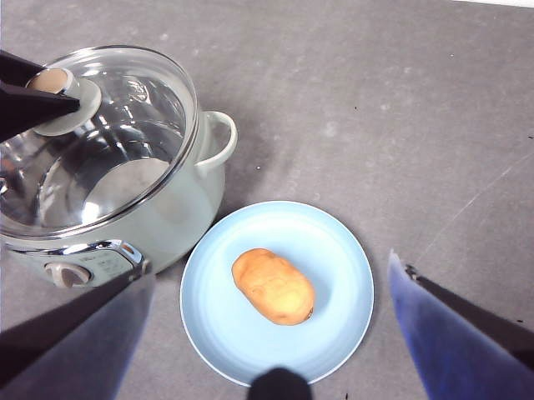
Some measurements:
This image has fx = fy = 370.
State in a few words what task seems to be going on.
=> Handling the pot's glass lid
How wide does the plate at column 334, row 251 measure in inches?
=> 7.9
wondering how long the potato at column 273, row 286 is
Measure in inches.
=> 3.6
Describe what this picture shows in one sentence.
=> A light-coloured pot with a glass lid and a front dial stands on a grey surface beside a light blue plate holding an orange-brown, potato-like object, while a dark gripper holds the lid's knob.
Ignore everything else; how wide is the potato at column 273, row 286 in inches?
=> 2.1
